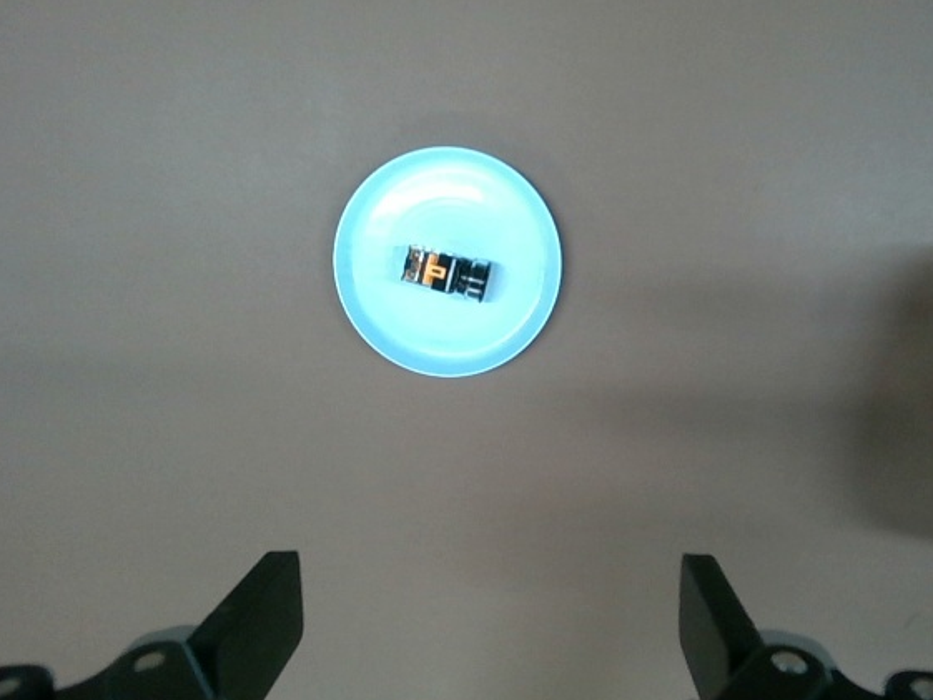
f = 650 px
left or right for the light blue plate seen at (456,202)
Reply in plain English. Left, judging by the image.
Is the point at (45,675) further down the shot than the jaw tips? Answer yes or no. Yes.
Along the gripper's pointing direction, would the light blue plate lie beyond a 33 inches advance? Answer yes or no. No
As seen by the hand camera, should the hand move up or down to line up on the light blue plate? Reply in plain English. Up, toward the light blue plate.
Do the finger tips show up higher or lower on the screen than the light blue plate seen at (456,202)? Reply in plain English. The finger tips are lower in the photo.
